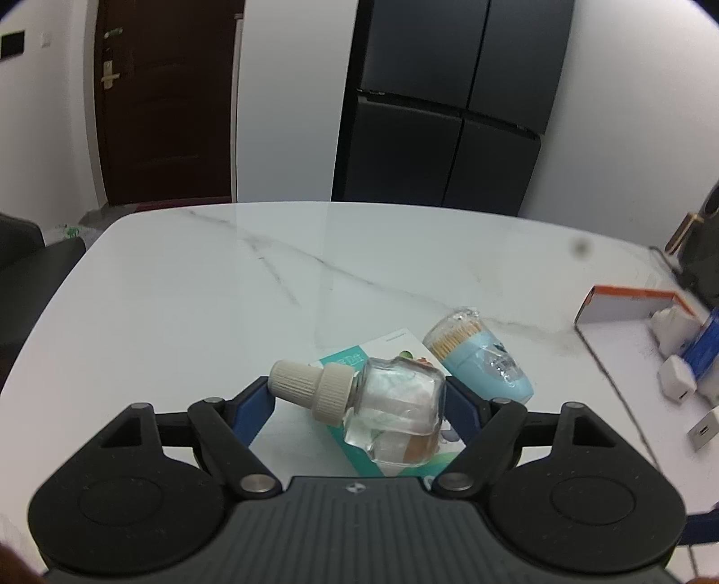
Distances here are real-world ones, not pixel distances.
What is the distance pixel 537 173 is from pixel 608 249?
0.987 meters

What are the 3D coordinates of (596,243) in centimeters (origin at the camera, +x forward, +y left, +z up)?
(49.8, -43.8, 11.8)

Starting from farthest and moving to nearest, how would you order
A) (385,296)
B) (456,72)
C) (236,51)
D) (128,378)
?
(456,72) → (236,51) → (385,296) → (128,378)

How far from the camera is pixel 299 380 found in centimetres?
12.9

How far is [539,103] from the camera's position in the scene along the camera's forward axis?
1.042m

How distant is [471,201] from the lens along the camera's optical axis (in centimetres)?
130.4

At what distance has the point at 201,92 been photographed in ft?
4.718

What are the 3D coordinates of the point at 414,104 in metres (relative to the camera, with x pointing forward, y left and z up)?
(1.014, -0.197, 0.712)

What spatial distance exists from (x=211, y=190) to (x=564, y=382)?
2.109m

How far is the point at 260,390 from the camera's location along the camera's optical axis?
0.123 m

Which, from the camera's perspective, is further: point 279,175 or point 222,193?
point 222,193

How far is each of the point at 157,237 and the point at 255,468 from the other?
330 mm

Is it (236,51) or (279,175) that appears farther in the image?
(279,175)

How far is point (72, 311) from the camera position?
210 mm

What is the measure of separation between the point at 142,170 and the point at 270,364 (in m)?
2.123

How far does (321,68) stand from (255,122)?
0.274 metres

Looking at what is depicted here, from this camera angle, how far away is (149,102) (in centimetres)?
138.4

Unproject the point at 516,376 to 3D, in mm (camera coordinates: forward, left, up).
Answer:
(175, -90, -40)

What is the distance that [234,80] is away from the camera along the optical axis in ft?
2.707

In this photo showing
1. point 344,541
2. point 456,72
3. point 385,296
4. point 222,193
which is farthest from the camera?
point 222,193

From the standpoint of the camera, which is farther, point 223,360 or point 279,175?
point 279,175

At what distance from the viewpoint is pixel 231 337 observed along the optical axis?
22.4 cm

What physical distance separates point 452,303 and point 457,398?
17.8 cm
